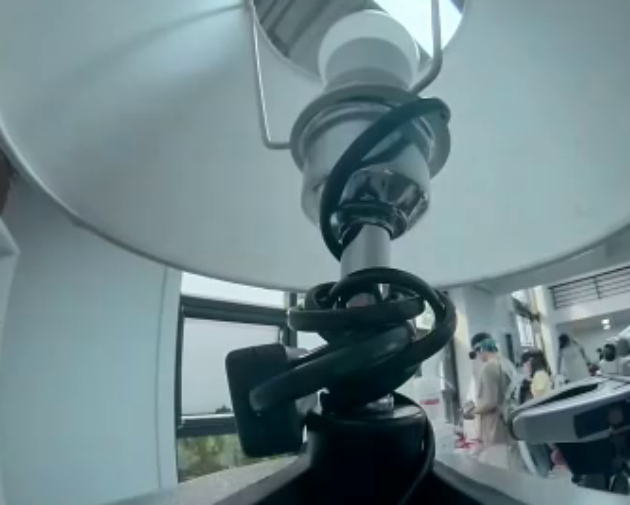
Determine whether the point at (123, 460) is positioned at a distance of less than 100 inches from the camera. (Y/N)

Y

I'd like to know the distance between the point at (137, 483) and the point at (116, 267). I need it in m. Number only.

1.210

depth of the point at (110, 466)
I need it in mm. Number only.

1082

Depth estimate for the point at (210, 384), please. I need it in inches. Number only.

74.9

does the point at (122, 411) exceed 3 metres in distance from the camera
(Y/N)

N

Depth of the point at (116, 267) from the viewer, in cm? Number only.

155.6

